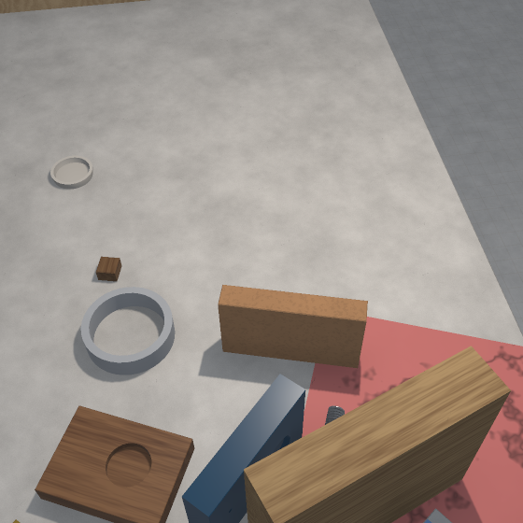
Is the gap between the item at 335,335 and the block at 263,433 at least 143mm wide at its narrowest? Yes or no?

no

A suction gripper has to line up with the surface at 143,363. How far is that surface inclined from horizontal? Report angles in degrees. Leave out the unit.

89

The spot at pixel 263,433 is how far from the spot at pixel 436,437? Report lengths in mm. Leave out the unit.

141

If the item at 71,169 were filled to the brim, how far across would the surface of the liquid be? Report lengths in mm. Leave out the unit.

44

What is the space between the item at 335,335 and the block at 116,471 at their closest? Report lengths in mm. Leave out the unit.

105

